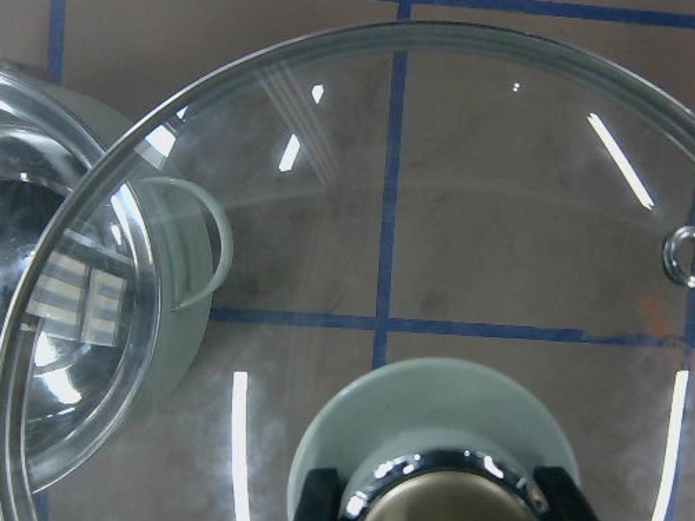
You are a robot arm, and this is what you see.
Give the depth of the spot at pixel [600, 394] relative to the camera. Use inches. 18.0 inches
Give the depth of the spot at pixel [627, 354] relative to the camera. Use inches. 17.6 inches
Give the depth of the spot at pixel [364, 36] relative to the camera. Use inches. 7.5 inches
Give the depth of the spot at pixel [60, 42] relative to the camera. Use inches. 18.1 inches
